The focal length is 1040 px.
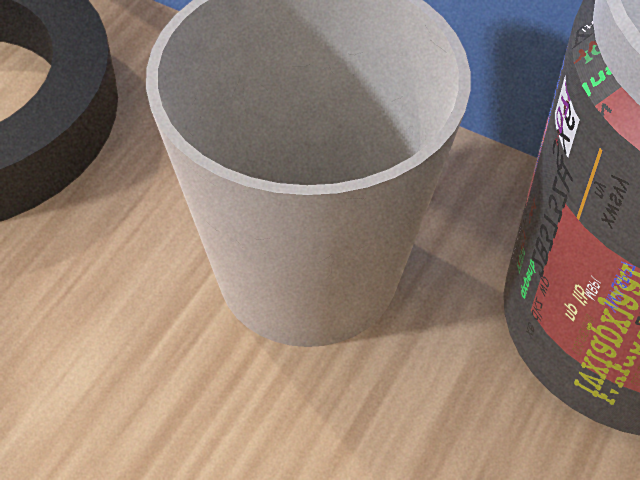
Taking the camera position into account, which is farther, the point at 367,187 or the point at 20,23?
the point at 20,23

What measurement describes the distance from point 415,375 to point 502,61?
110mm

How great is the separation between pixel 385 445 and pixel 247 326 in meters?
0.058

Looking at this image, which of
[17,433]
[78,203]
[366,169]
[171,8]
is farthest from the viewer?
[171,8]

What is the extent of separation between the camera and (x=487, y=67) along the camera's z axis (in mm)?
352

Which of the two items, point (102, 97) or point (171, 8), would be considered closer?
point (102, 97)

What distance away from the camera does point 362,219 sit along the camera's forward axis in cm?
25.8

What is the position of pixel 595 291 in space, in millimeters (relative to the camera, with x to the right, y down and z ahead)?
(70, 13, 263)

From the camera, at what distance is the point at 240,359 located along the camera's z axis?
0.319 m

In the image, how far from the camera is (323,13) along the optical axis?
30.1 centimetres

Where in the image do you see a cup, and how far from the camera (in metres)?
(308, 128), 0.331 metres

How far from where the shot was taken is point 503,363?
1.048 feet

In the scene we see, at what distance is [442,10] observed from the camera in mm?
344

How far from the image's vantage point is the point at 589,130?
236 millimetres

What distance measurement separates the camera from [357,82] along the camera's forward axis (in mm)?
314

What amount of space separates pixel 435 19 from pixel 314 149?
7.2 centimetres

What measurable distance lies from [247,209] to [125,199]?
11.4cm

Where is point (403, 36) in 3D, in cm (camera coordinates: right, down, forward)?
(2.4, -5.8, 29.4)
